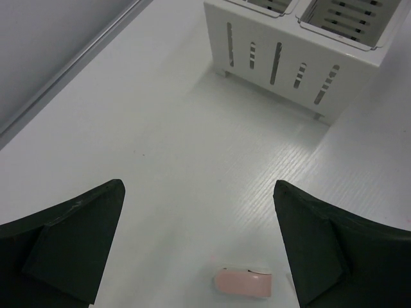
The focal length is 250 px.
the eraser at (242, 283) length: 6.4 centimetres
